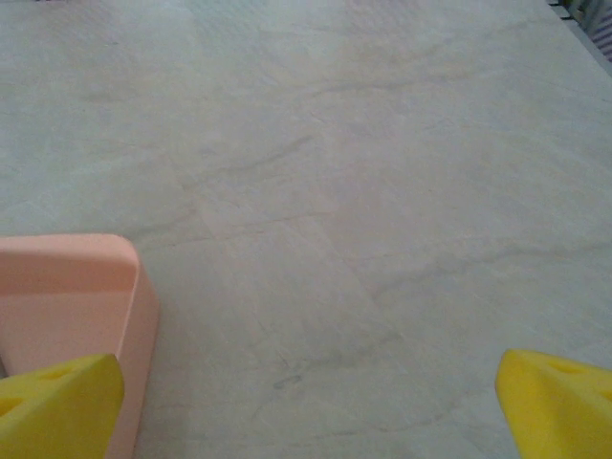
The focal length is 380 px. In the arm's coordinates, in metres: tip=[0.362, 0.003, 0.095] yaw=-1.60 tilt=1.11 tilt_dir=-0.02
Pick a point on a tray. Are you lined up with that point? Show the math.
Tray: at (67, 288)
Going straight down, the gripper lands at: (310, 431)
Gap right in the image ≈ -0.126 m
Gap up in the image ≈ 0.066 m
Image right, in the arm's axes = (cos(yaw), sin(yaw)) = (cos(-1.60), sin(-1.60)) = (-0.029, -1.000)
Image up, in the arm's axes = (-sin(yaw), cos(yaw)) = (1.000, -0.029)
Move = gap right × image right + gap up × image up = -0.126 × (-0.029, -1.000) + 0.066 × (1.000, -0.029) = (0.070, 0.124) m
Target = tip + move = (0.362, 0.003) + (0.070, 0.124) = (0.432, 0.127) m
Length of the move = √(0.070² + 0.124²) = 0.142 m
Lined up (within 0.02 m)? 0.142 ≥ 0.02, so no
